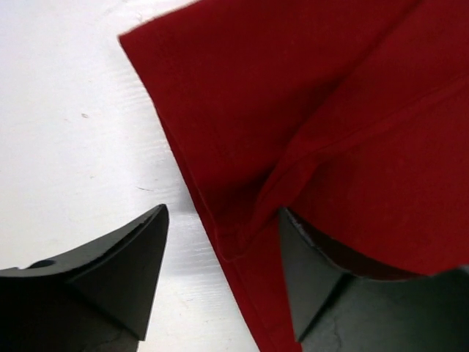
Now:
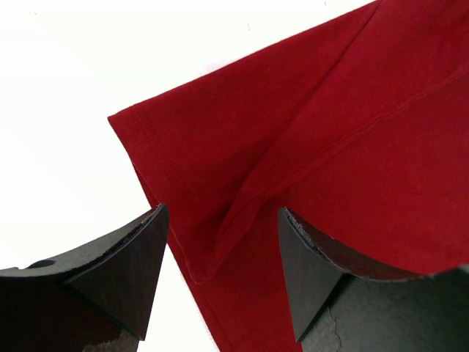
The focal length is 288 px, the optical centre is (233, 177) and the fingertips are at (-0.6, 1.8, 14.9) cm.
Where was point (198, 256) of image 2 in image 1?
[231, 226]
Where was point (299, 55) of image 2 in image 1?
out of view
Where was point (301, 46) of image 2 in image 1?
out of view
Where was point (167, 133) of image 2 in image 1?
[198, 61]
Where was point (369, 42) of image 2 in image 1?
out of view
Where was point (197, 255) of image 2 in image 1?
[230, 225]
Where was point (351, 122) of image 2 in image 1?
out of view
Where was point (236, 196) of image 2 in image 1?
[284, 154]
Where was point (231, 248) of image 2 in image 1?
[273, 220]
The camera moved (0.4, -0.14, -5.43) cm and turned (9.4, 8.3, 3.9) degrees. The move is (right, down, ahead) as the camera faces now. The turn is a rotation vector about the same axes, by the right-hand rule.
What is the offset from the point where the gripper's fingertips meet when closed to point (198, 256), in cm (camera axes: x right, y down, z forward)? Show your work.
Match in image 1: (231, 226)
Lens distortion: small
Without the rotation = (231, 226) rotated by (-9.4, -8.3, -3.9) degrees = (193, 279)
Disparity in y = 279 - 256 = 23 px
Pixels from centre = 279 - 177 = 102 px
Depth = (focal length * move down - pixels from centre * move ahead) / disparity = (288 * (-0.14) - 102 * (-5.43)) / 23 = (-40.32 - (-553.86)) / 23 = 513.54 / 23 = 22.3 cm
Right of the camera = (x - centre x) * depth / focal length = (198 - 233) * 22.3 / 288 = -2.7 cm
Down from the camera = (y - centre y) * depth / focal length = (256 - 177) * 22.3 / 288 = 6.1 cm
Offset = (right, down, depth) - fingertips = (-2.7, 6.1, 22.3) - (-0.6, 1.8, 14.9) = (-2.1, 4.3, 7.4) cm
Between the fingers? no
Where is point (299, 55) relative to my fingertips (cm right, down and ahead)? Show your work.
Match in image 1: out of view, so can't triangulate
Depth by eye: about 20.4 cm
Right of the camera: about 4.7 cm
Down from the camera: about -8.8 cm
Offset = (right, down, depth) - fingertips = (4.7, -8.8, 20.4) - (-0.6, 1.8, 14.9) = (5.3, -10.6, 5.5) cm
Between the fingers? no
